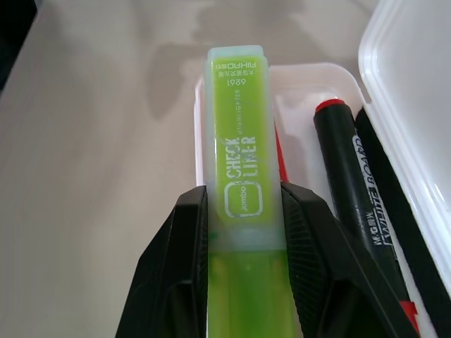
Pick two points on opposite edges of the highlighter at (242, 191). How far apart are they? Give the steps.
Physical size ~ 2.4 cm
Edge pixels: (209, 192), (280, 191)
Apparent size = sqrt((280 - 209)**2 + (192 - 191)**2) = 71 px
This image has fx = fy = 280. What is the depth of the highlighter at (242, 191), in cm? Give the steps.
Distance = focal length * physical size / apparent size = 280 * 2.4 / 71 = 9.5 cm
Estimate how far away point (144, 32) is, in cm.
18.7
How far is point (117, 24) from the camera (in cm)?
19.0
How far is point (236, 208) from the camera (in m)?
0.089
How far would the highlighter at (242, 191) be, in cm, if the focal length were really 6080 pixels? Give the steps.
Distance = focal length * physical size / apparent size = 6080 * 2.4 / 71 = 205.5 cm
